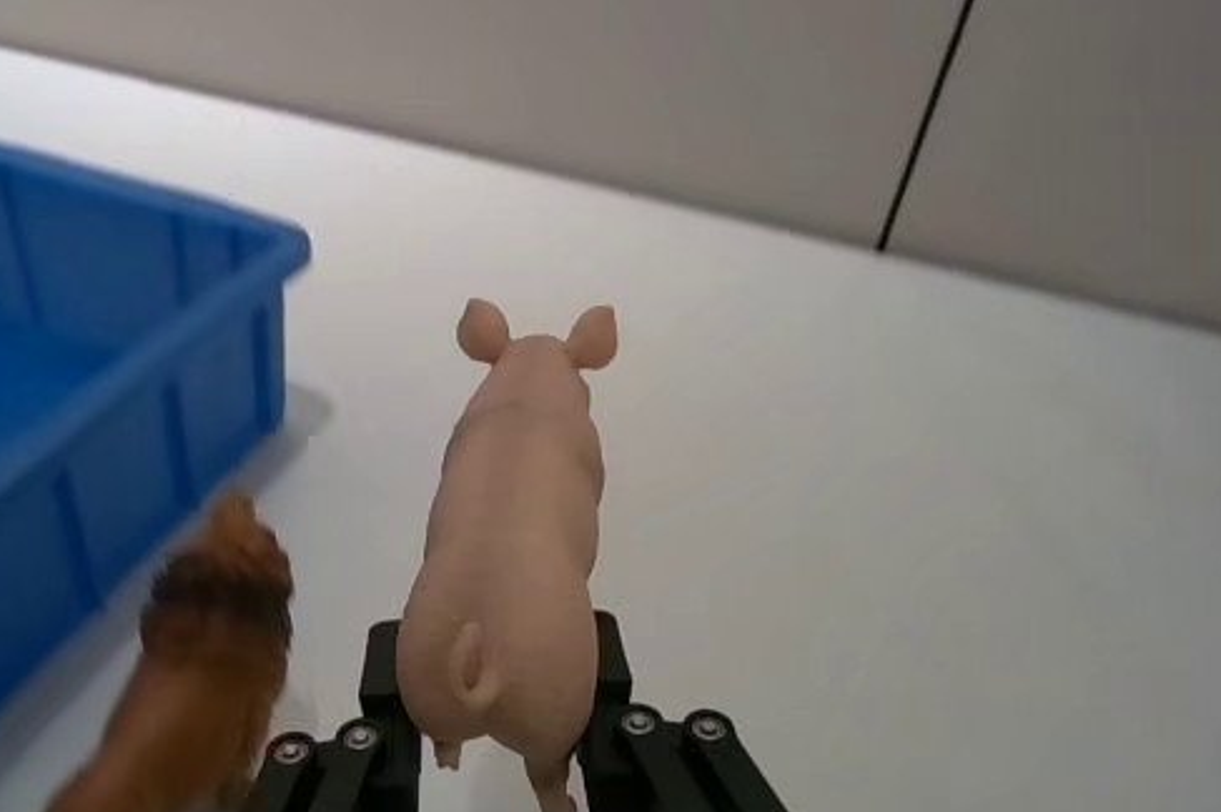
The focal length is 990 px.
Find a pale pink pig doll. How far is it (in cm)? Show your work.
Pixel: (515, 507)
Edge pixels: (425, 559), (593, 569)
Span in pixels = √((593 - 425)² + (569 - 559)²) = 168 px
Real span ≈ 2.7 cm
Depth = focal length · real span / span in pixels = 990 · 2.7 / 168 = 15.9 cm
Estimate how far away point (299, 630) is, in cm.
28.6
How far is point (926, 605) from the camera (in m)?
0.313
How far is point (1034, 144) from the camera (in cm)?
46.3
